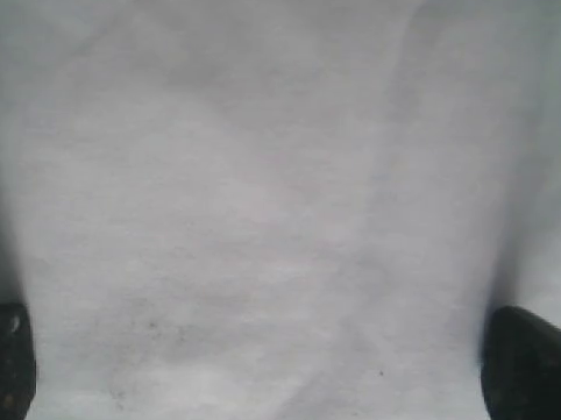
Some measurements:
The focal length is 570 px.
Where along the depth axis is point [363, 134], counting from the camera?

About 11.4 centimetres

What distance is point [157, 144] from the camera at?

About 11.2 centimetres

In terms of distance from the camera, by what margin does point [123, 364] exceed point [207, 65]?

About 2.1 centimetres

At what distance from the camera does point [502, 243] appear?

About 12.5 centimetres

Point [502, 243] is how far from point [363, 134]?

About 3.9 centimetres

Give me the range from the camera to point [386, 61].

About 11.0 centimetres

